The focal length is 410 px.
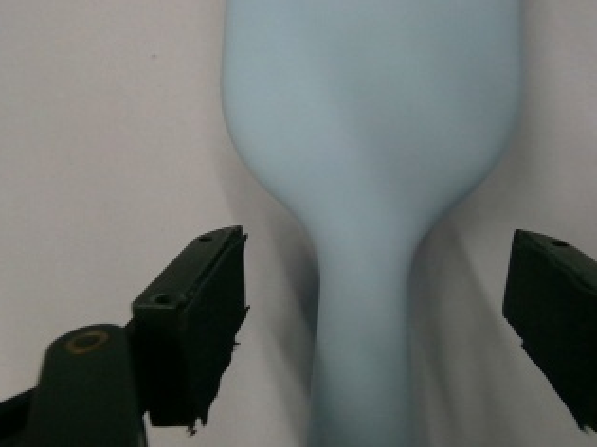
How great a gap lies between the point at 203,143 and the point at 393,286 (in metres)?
0.079

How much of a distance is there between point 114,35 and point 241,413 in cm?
13.3

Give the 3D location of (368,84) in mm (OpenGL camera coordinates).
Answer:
(16, 31, -90)

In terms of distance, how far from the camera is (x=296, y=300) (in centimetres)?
12.3

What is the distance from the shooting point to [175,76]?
143mm

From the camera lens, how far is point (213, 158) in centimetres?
13.5

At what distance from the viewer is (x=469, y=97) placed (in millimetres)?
90

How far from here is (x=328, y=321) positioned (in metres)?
0.095

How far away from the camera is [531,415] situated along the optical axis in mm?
108

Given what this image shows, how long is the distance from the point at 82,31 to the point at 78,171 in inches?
2.05

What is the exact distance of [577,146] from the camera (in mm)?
120

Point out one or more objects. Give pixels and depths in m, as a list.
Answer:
- pale blue brush (370, 146): 0.090 m

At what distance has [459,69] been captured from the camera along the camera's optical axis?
0.297 ft

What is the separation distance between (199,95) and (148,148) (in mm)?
24

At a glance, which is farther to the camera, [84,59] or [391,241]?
[84,59]

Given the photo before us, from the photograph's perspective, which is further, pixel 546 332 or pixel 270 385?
pixel 270 385

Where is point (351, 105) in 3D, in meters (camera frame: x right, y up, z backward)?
(0.012, 0.026, -0.090)

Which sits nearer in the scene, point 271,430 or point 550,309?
point 550,309
